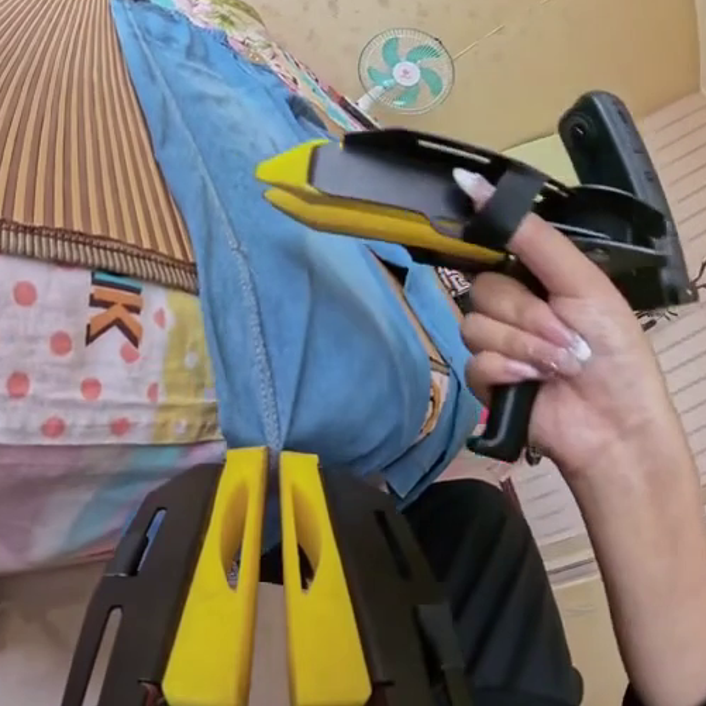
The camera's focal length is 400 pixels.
The spot at (183, 455) sits 21.6 cm from the camera.
From the spot at (557, 512) to the spot at (527, 388) it is 314.9 cm.
Relative to the camera, the spot at (176, 316) sits at a depth of 19.8 cm.
Between the spot at (413, 464) and the spot at (120, 454), the distance is 37.1 cm.
The 3D distance between the spot at (2, 362) and the spot at (176, 316) comes to 9.2 cm.
The distance between the lens and the spot at (2, 362) is 12.3 cm.
Comparing the spot at (557, 512) with the spot at (120, 454), the nearer to the camera is the spot at (120, 454).
